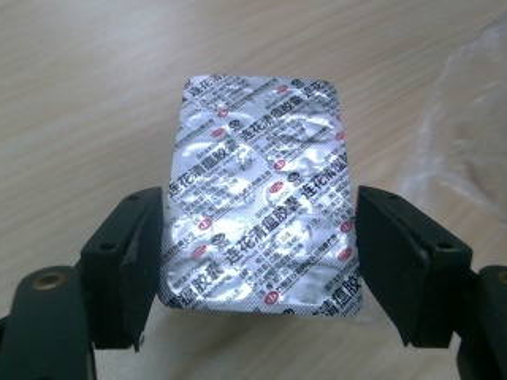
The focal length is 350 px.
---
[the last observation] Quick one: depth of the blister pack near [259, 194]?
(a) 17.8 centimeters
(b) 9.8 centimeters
(b) 9.8 centimeters

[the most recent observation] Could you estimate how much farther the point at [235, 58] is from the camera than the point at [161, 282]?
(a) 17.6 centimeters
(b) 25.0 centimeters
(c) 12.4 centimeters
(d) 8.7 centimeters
(c) 12.4 centimeters

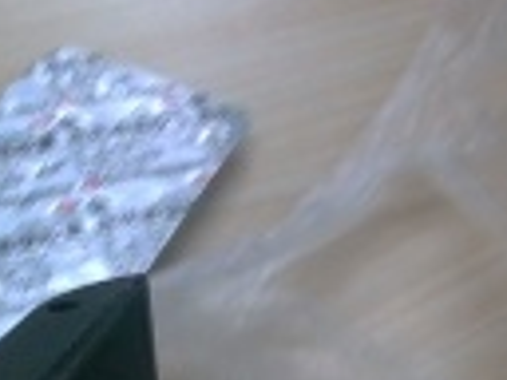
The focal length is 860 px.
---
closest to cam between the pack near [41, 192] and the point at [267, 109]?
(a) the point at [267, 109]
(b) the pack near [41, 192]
(b) the pack near [41, 192]

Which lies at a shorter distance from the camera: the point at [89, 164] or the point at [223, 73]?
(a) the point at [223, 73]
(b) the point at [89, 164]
(b) the point at [89, 164]

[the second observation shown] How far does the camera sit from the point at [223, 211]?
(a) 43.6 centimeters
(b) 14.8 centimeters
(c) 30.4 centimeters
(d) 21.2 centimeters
(d) 21.2 centimeters

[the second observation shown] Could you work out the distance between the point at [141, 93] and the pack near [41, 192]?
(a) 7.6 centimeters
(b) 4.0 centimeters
(b) 4.0 centimeters

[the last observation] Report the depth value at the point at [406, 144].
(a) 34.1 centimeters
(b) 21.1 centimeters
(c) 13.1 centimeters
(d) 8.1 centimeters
(b) 21.1 centimeters

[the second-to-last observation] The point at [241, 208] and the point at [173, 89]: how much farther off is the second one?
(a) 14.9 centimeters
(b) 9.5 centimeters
(b) 9.5 centimeters

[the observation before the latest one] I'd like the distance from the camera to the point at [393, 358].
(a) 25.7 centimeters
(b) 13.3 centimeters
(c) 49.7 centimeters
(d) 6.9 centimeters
(b) 13.3 centimeters

